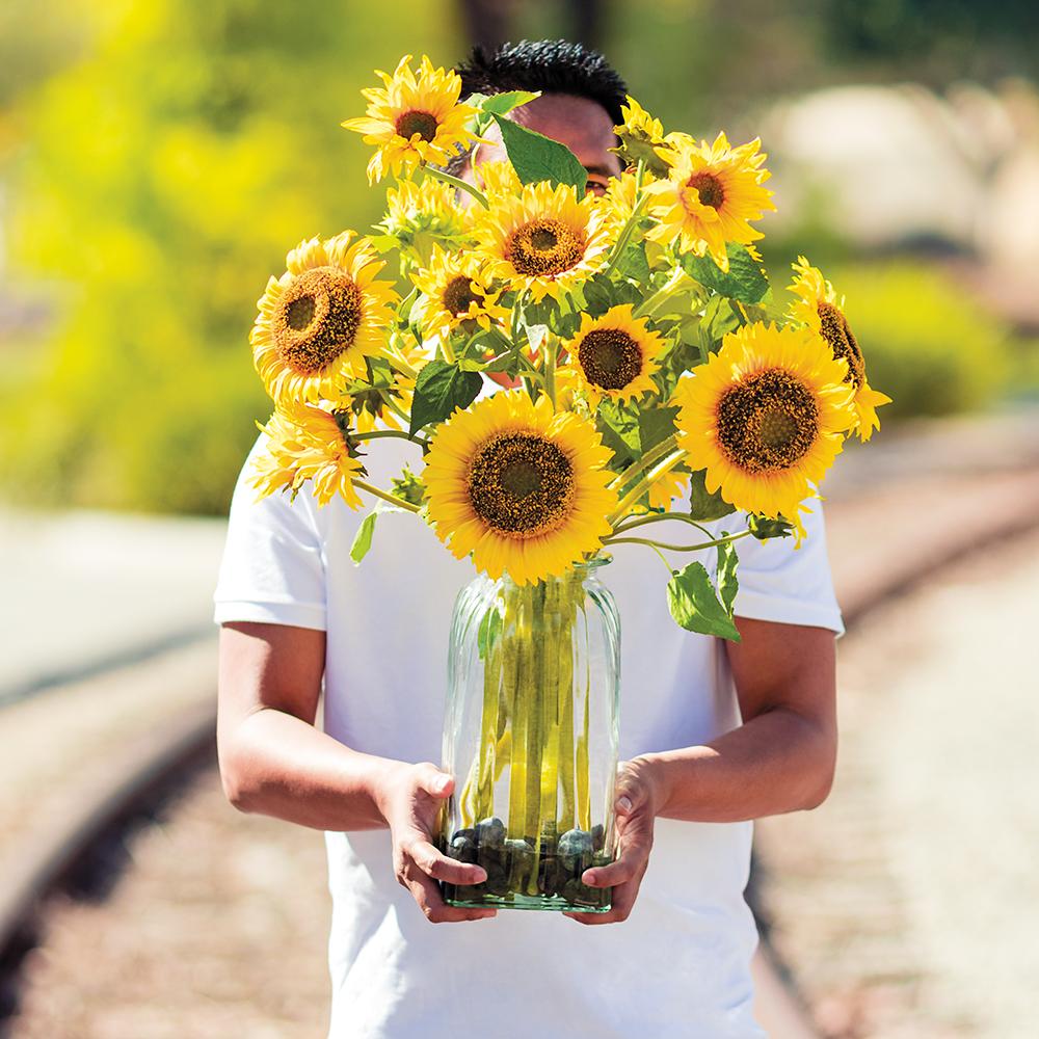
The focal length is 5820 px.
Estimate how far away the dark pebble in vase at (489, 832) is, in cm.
436.7
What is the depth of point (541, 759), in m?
4.37
